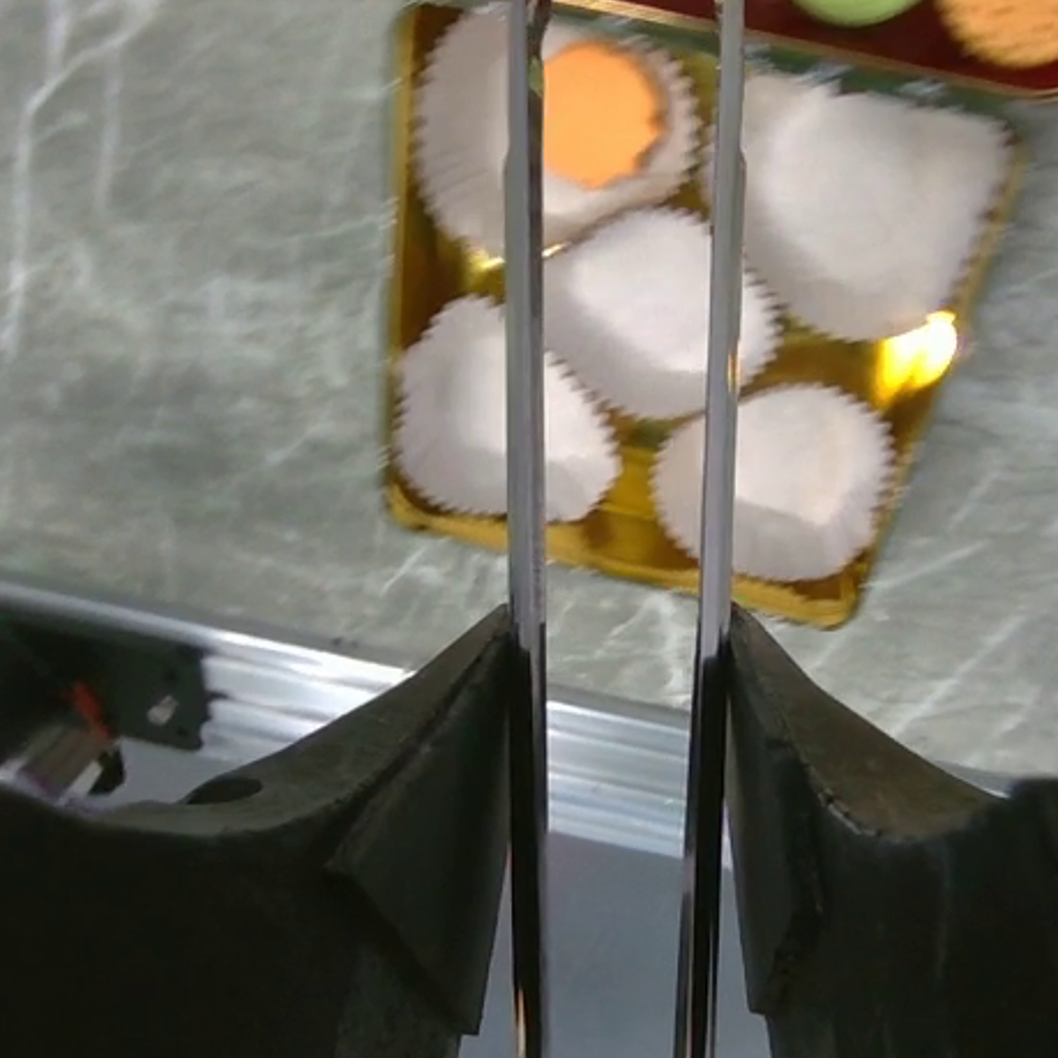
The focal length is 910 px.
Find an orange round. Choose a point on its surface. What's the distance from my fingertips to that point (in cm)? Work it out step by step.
Where the fingertips would meet: at (620, 629), depth ~ 14.9 cm
Orange round: at (602, 95), depth ~ 26.5 cm
Forward = object depth - fingertip depth = 26.5 - 14.9 = 11.6 cm
Right of the fingertips ~ -0.9 cm
Down from the fingertips ~ -14.2 cm
Straight-line distance = sqrt(forward**2 + right**2 + down**2) = sqrt(11.6**2 + (-0.9)**2 + (-14.2)**2) = 18.4 cm
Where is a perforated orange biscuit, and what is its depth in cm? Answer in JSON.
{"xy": [1017, 14], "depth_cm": 24.5}
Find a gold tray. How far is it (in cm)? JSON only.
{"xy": [895, 376], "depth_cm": 29.2}
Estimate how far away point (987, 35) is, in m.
0.249
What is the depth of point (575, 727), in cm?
43.3
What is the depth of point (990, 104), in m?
0.231
